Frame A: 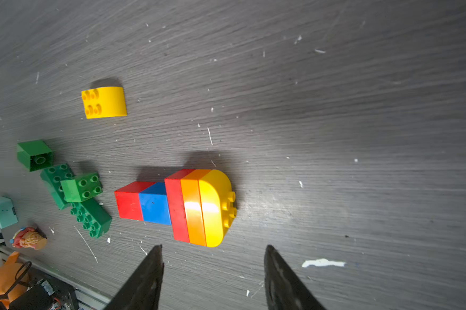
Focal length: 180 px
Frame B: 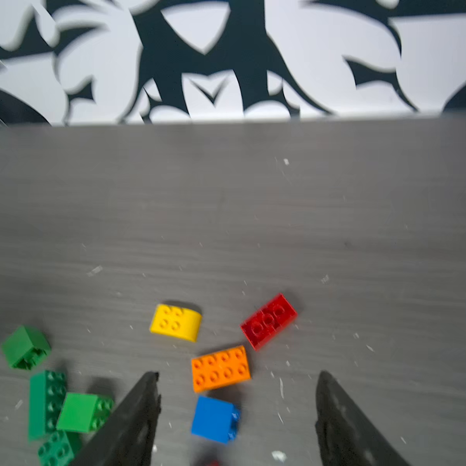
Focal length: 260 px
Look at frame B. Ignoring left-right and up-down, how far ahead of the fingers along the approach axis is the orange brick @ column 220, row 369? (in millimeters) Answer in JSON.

{"estimate_mm": 129}

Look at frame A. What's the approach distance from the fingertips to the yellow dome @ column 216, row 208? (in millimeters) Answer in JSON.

{"estimate_mm": 52}

